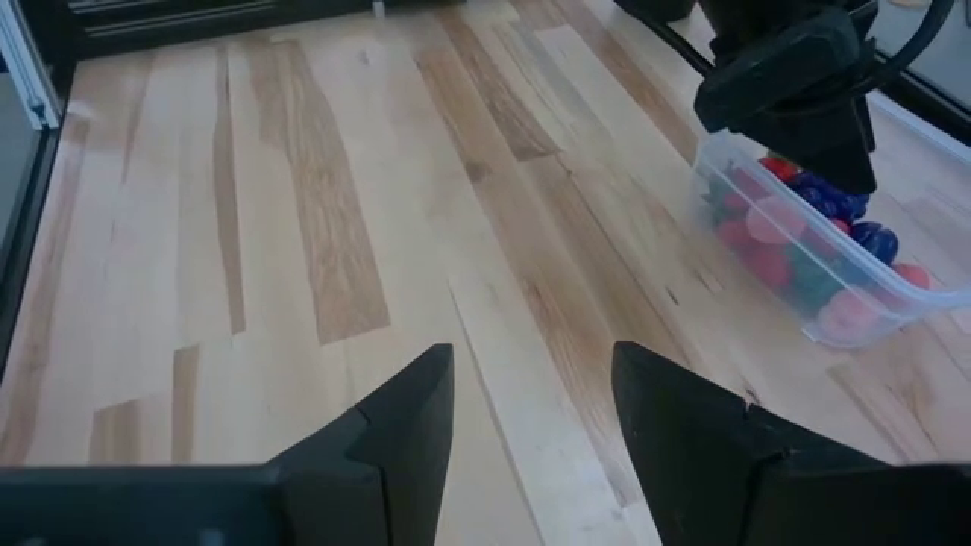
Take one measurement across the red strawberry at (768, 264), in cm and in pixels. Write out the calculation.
True size ≈ 2.9 cm
Edge pixels: (757, 248), (783, 286)
Apparent size = sqrt((783 - 757)^2 + (286 - 248)^2) = 46 px
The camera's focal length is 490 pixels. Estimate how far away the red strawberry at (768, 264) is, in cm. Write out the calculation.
Distance = focal length * true size / apparent size = 490 * 2.9 / 46 = 30.9 cm
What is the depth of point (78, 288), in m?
0.33
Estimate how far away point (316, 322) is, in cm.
31.8
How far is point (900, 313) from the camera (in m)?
0.24
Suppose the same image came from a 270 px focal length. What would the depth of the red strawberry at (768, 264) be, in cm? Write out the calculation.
Distance = focal length * true size / apparent size = 270 * 2.9 / 46 = 17.0 cm
